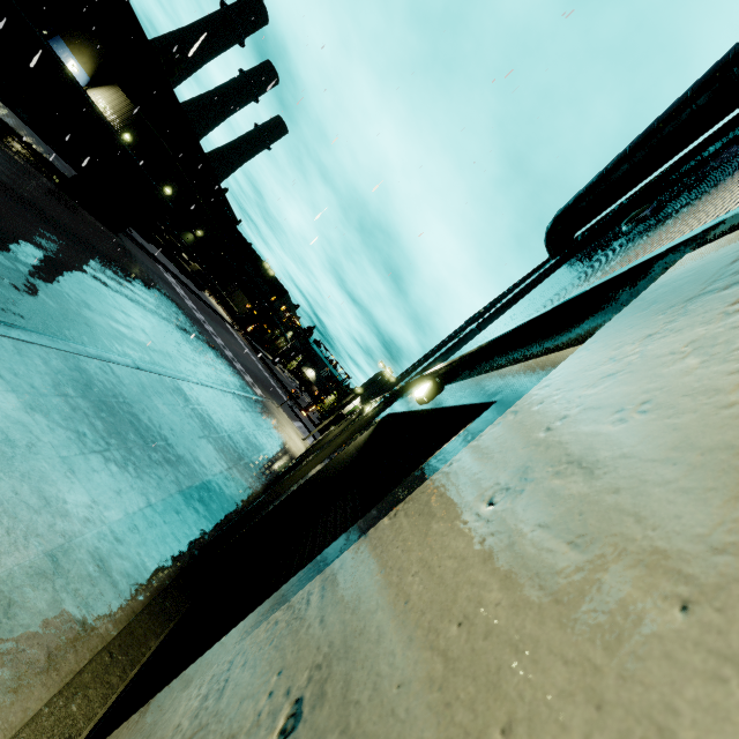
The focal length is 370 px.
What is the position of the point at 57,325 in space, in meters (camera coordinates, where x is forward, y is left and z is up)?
(8.84, 7.48, 1.06)

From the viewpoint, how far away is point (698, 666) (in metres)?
0.28

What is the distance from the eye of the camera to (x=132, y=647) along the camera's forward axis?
4539 millimetres

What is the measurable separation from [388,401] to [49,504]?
5815 millimetres

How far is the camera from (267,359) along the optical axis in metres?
78.2

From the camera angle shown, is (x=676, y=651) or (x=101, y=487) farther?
(x=101, y=487)

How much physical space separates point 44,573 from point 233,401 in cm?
1524

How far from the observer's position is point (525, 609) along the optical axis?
1.44 ft

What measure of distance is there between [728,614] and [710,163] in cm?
810

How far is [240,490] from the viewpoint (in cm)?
1111

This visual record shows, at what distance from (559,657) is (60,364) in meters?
9.32

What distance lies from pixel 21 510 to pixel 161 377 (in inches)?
317

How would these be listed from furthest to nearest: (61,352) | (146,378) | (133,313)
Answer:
(133,313) → (146,378) → (61,352)

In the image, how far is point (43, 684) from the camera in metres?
3.37

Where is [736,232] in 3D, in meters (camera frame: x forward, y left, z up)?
(1.12, -1.11, 0.42)

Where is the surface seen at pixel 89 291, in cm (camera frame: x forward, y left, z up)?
(1237, 937, 261)

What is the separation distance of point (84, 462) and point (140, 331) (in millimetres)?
9754

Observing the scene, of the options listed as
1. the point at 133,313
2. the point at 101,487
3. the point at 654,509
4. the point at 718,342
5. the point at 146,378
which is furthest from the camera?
the point at 133,313

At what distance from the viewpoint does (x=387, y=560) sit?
2.69 ft

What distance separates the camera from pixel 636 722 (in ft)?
0.90

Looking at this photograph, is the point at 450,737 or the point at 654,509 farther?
the point at 654,509

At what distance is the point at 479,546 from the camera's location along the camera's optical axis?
617mm

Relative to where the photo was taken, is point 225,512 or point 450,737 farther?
point 225,512
